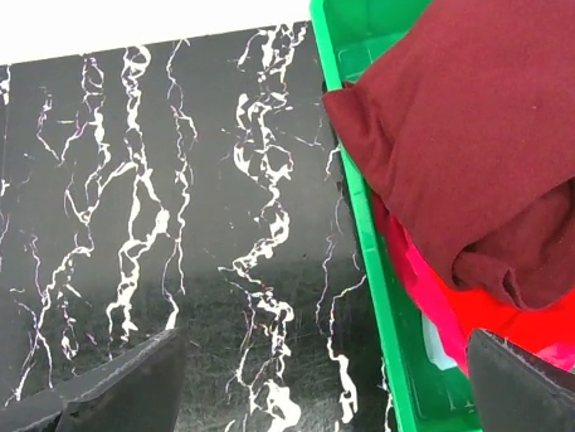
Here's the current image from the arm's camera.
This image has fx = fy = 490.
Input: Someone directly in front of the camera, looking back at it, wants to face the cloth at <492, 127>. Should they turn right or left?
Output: left
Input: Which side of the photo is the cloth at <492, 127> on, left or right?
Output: right
